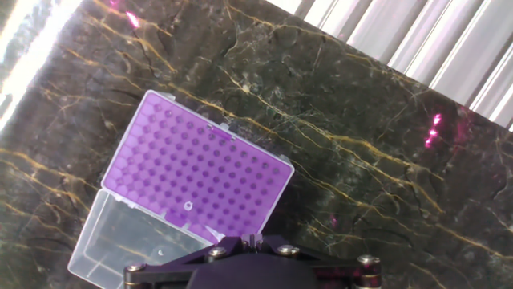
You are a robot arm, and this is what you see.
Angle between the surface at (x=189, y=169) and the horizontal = 0 deg
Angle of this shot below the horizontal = 84 deg
